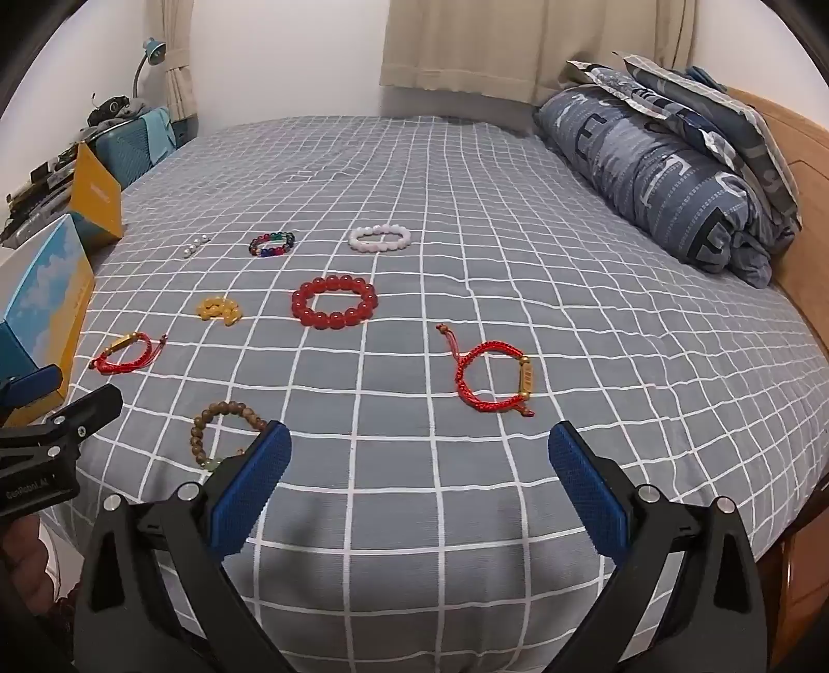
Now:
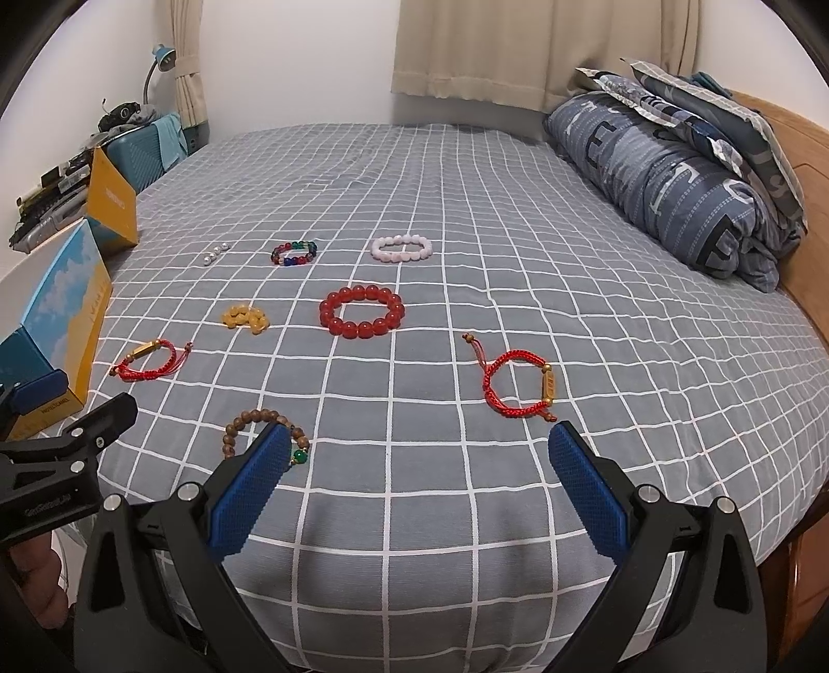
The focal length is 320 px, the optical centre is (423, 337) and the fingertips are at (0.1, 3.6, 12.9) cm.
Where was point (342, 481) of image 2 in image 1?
[304, 476]
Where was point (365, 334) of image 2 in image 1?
[336, 325]
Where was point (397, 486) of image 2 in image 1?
[360, 482]
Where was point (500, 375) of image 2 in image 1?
[474, 367]
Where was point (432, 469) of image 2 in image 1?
[399, 465]
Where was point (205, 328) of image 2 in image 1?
[181, 320]
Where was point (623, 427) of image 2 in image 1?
[605, 423]
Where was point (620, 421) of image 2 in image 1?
[602, 417]
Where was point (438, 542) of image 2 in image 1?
[401, 542]
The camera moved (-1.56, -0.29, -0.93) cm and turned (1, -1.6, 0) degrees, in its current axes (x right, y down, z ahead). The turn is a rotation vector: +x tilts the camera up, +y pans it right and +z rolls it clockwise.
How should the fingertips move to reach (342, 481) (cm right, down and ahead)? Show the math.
Same point in image 1: (304, 476)
Lens distortion: too large to triangulate
Depth: about 17.6 cm
Right of the camera: about -4.9 cm
Down from the camera: about 8.8 cm
From the fingertips = (right, down, depth) - fingertips = (-4.9, 8.8, 17.6) - (0.1, 3.6, 12.9) = (-5.0, 5.2, 4.7) cm
Would the fingertips close on that exact spot? no
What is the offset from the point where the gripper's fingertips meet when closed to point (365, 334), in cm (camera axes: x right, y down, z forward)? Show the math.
Same point in image 1: (336, 325)
Lens distortion: too large to triangulate
Depth: about 27.1 cm
Right of the camera = (x - centre x) * depth / focal length = (365 - 423) * 27.1 / 320 = -4.9 cm
Down from the camera = (y - centre y) * depth / focal length = (334 - 337) * 27.1 / 320 = -0.3 cm
From the fingertips = (right, down, depth) - fingertips = (-4.9, -0.3, 27.1) - (0.1, 3.6, 12.9) = (-5.0, -3.9, 14.2) cm
Would the fingertips close on that exact spot? no
